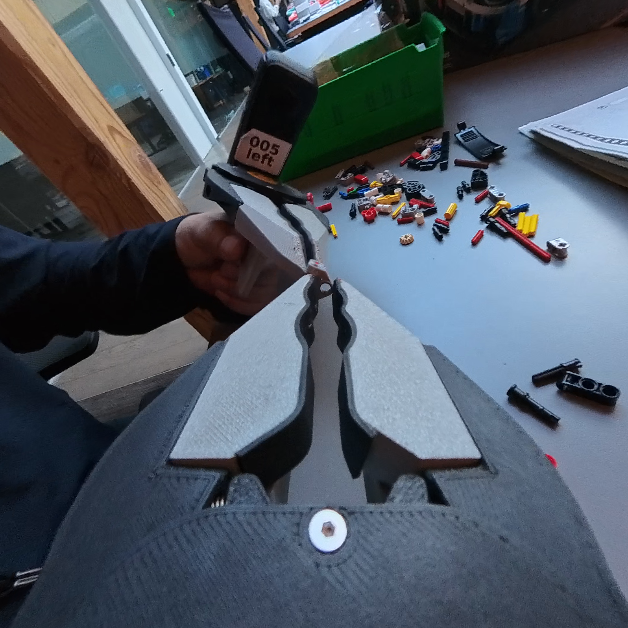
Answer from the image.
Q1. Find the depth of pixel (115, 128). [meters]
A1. 0.839 m

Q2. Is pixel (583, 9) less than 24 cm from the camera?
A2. no

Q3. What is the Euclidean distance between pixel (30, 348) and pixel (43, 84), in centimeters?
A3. 66.4 cm

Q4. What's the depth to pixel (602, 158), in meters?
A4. 0.233 m

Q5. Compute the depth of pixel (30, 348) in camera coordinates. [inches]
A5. 14.2 in

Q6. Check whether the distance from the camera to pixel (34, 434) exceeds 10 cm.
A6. yes

